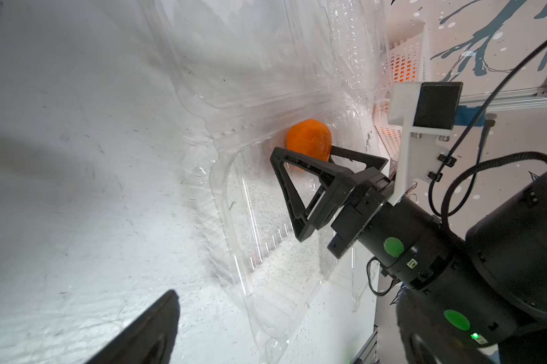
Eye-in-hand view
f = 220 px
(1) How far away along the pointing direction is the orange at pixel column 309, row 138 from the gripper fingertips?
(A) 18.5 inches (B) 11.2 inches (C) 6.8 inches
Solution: (C)
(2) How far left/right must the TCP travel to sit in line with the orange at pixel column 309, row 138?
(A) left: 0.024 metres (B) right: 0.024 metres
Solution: (B)
